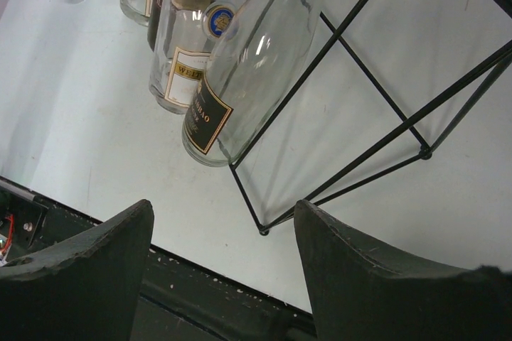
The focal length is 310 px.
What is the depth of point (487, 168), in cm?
30.3
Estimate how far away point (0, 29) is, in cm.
66.6
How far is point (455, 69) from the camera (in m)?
0.332
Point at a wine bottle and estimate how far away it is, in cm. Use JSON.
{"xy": [262, 47], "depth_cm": 25.0}
